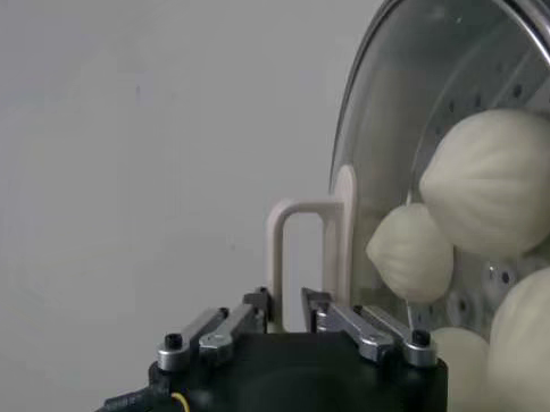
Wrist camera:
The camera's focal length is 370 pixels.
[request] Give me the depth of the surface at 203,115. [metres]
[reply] ~0.532 meters
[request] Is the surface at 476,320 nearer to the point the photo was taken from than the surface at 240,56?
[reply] Yes
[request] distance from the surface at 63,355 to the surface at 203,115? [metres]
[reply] ~0.421 meters
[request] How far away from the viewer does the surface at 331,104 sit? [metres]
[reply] ~0.541 meters
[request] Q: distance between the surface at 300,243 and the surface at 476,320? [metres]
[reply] ~0.336 meters
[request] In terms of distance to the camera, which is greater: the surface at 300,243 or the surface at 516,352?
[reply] The surface at 300,243
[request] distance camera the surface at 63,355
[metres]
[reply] ~0.554 meters
